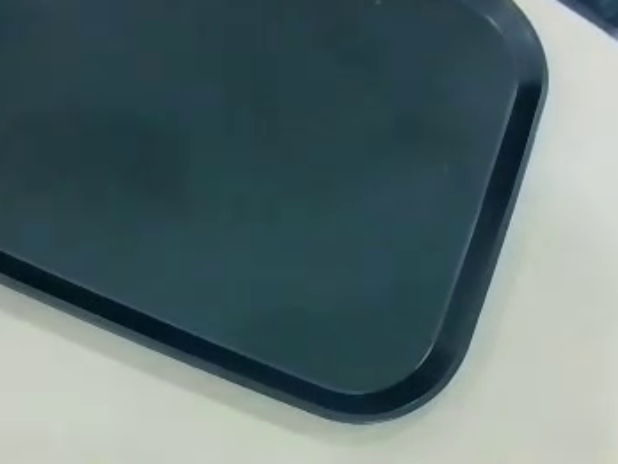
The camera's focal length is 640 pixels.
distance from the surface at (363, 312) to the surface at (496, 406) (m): 0.092
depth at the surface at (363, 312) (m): 0.320
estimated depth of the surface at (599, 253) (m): 0.358
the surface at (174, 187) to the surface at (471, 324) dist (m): 0.164
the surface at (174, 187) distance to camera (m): 0.314
